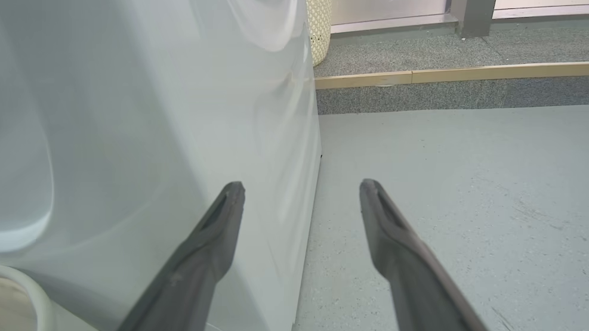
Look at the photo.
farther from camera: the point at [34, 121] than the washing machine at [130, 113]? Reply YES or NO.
YES
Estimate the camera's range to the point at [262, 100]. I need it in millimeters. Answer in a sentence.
The photo places the point at [262, 100] at a depth of 282 mm.
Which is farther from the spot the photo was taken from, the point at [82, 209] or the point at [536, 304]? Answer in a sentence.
Of the point at [82, 209] and the point at [536, 304], the one farther from the camera is the point at [536, 304].
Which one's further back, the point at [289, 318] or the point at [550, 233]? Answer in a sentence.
Of the point at [289, 318] and the point at [550, 233], the one sitting further away is the point at [550, 233].
